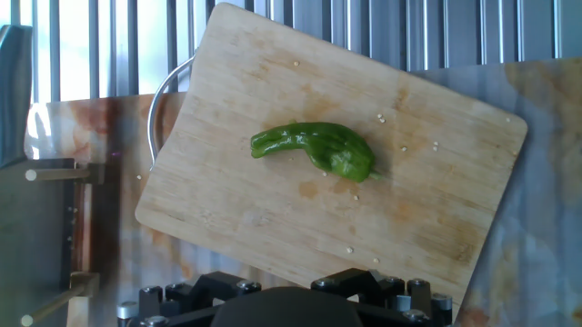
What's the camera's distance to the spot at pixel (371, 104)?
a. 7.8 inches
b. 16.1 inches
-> b
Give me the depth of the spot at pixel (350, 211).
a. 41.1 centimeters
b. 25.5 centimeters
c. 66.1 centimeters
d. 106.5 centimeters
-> a
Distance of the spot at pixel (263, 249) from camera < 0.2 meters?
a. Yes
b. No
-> b
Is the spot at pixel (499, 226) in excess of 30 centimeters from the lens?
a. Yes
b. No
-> a
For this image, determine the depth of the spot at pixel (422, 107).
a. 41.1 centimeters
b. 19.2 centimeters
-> a
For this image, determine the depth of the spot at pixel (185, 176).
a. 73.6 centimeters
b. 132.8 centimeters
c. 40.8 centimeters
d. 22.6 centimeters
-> c
